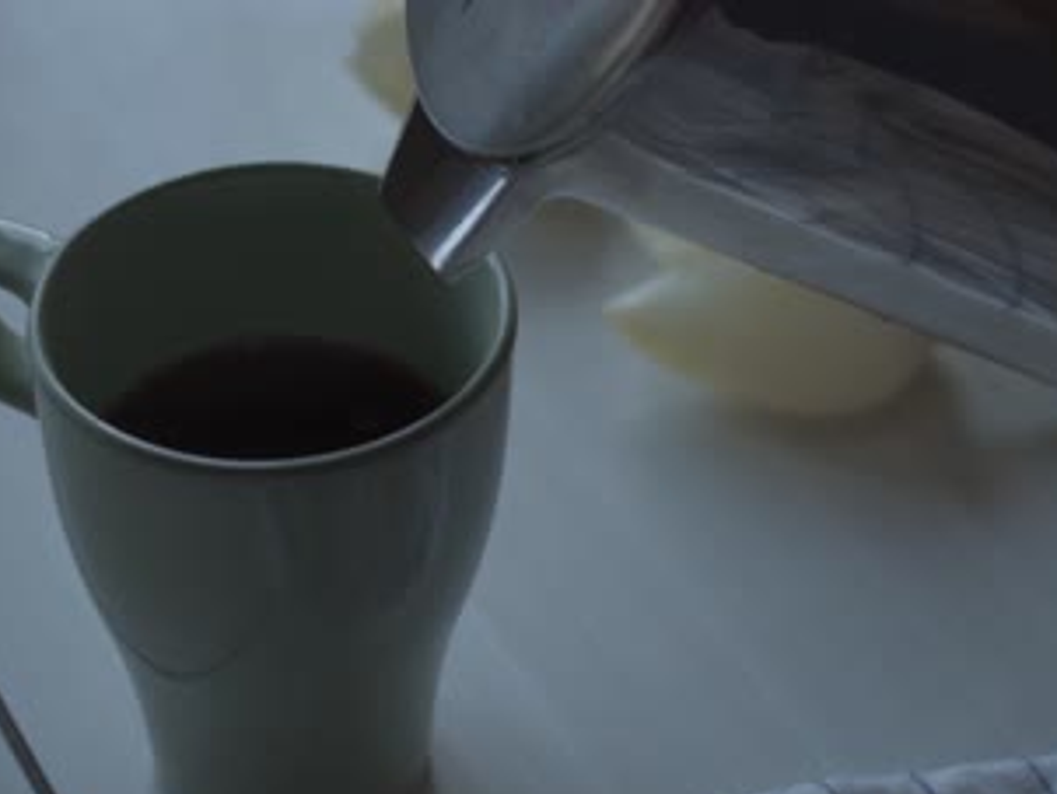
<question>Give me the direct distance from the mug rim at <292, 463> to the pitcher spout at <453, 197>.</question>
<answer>about 5.6 cm</answer>
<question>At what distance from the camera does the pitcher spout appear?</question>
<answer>about 60.1 cm</answer>
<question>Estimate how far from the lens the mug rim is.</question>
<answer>about 61.2 cm</answer>
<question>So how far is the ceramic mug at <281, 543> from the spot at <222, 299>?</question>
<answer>about 8.0 cm</answer>
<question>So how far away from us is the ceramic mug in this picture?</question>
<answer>about 62.5 cm</answer>
